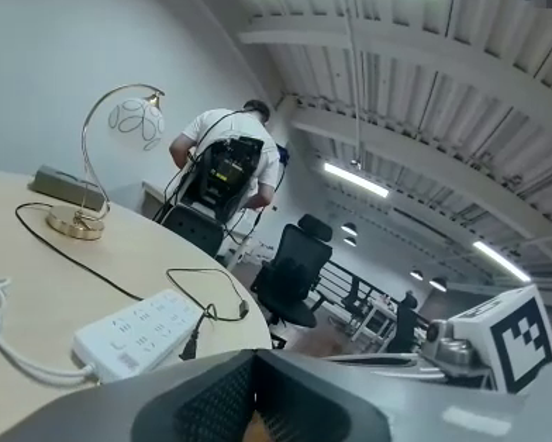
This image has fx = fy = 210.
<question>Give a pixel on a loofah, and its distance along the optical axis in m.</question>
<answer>not in this picture</answer>
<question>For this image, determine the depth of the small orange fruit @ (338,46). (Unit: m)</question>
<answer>small orange fruit not visible</answer>
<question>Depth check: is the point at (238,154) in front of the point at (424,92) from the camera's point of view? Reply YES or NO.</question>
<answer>YES</answer>
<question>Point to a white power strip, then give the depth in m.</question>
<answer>(140,332), 0.21 metres</answer>
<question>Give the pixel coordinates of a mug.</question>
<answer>no mug in this image</answer>
